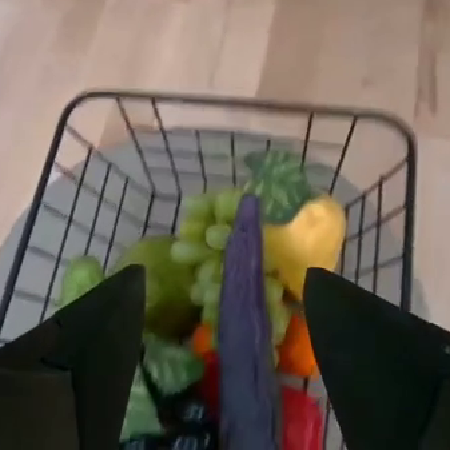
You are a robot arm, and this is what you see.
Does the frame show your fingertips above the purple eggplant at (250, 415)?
yes
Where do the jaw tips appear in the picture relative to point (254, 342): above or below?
above
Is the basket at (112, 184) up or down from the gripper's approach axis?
down
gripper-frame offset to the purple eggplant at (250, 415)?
26 millimetres right; 138 millimetres down; 95 millimetres forward
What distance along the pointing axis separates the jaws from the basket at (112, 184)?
321 millimetres
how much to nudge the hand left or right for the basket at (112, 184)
85 millimetres left
